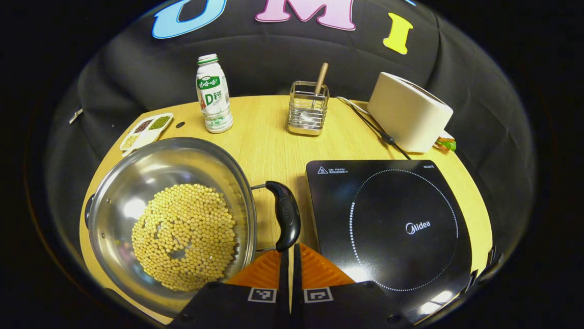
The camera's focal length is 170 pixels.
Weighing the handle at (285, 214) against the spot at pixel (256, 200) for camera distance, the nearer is the handle at (285, 214).
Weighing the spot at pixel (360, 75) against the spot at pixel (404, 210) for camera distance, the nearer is the spot at pixel (404, 210).
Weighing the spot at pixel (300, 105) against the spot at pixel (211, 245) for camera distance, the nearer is the spot at pixel (211, 245).
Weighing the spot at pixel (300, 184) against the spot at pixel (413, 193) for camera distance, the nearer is the spot at pixel (413, 193).
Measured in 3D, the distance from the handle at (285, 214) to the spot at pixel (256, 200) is 113 mm.
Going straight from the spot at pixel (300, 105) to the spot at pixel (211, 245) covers 322 mm.
